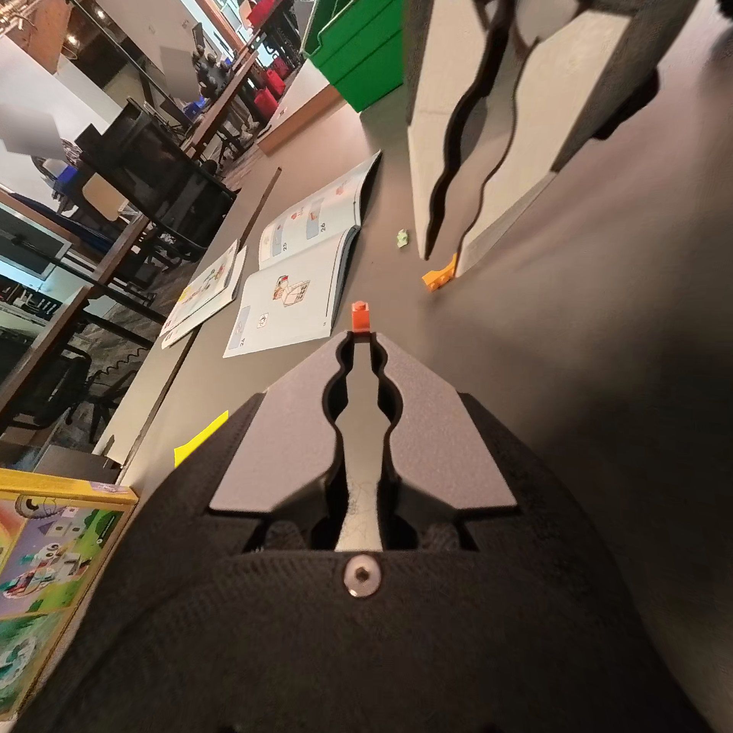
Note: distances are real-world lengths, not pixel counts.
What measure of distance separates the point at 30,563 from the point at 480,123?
49.6 cm

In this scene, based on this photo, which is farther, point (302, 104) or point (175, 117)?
point (175, 117)

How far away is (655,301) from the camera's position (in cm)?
13.3

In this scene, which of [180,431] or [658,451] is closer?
[658,451]

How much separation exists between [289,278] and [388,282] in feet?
0.429

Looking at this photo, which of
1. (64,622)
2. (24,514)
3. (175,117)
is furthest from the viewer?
(175,117)

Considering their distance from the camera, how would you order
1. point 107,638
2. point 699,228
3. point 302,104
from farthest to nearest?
point 302,104, point 699,228, point 107,638

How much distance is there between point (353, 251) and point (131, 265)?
227.2cm

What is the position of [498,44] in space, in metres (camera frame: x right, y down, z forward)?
(0.051, -0.125, 0.119)

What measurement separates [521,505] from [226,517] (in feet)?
0.201

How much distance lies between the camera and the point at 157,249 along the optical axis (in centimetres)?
432.0

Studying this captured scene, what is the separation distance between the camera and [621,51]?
0.097 m

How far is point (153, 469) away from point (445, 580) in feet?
1.265

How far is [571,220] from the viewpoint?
174 millimetres

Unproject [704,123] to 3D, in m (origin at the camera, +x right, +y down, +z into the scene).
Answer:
(0.170, -0.122, 0.154)

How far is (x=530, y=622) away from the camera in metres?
0.045

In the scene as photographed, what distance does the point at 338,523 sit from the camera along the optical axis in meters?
0.174

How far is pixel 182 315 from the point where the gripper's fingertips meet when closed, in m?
0.469

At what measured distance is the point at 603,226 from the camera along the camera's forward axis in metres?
0.162

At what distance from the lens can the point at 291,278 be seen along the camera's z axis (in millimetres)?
322

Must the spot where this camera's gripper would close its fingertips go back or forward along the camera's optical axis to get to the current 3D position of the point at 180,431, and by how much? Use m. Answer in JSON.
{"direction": "forward", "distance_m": 0.186}

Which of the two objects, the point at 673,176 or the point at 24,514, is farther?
the point at 24,514

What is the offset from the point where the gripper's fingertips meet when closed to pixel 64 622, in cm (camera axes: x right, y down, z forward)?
(-28.5, 25.7, 13.8)

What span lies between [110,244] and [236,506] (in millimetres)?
5365

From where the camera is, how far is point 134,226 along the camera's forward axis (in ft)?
6.564

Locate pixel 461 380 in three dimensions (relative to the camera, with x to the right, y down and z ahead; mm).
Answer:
(52, 7, 170)

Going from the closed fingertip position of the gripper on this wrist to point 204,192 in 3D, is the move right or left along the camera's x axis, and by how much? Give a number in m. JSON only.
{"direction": "left", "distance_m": 1.013}
